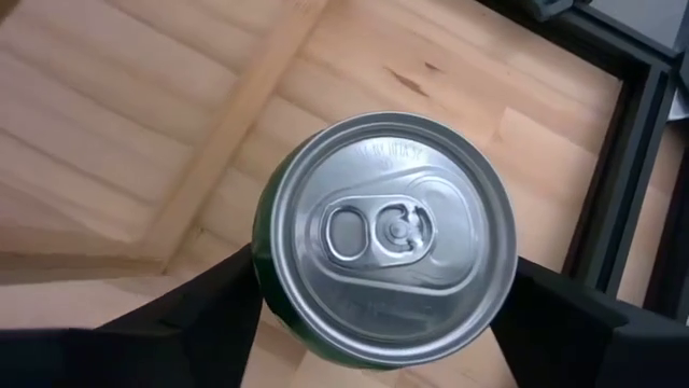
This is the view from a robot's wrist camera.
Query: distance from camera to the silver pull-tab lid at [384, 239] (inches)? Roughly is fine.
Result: approx. 3 in
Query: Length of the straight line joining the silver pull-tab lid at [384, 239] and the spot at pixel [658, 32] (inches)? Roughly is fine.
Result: approx. 11 in
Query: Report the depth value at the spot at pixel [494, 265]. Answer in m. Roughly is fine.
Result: approx. 0.08 m
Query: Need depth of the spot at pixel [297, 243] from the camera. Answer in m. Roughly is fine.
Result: approx. 0.08 m
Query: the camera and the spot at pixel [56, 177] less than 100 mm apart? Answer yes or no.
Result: no
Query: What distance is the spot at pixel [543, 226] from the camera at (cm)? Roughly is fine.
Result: approx. 21 cm
